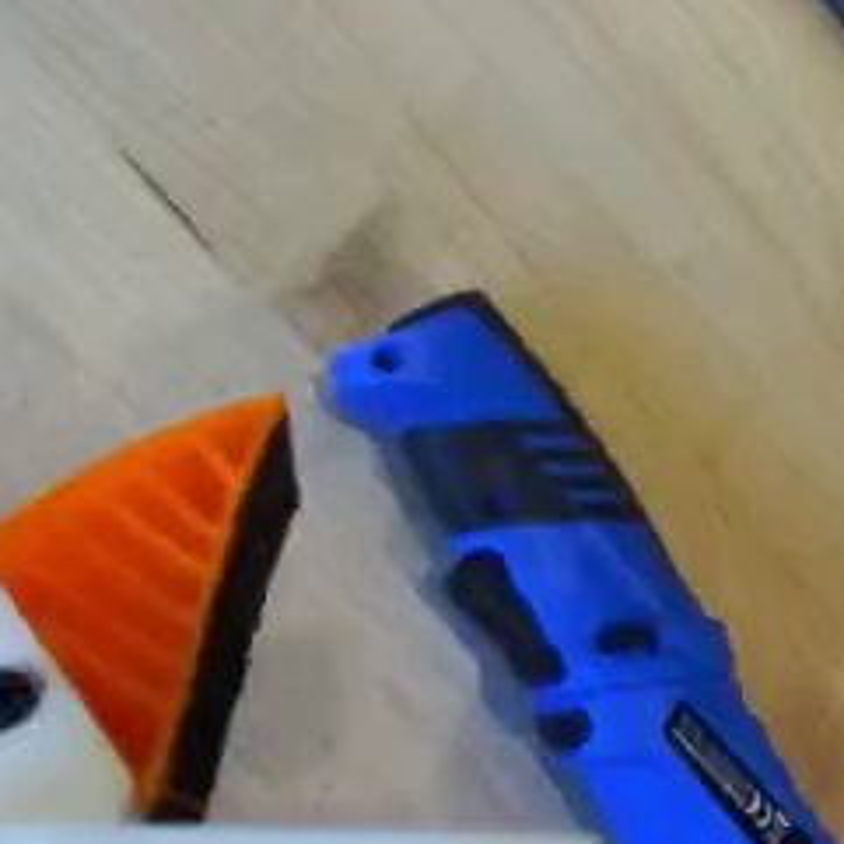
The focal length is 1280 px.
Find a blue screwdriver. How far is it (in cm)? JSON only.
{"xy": [569, 639], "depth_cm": 28.6}
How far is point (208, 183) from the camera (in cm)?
29.7
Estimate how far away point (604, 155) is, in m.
0.36
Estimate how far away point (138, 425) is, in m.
0.28
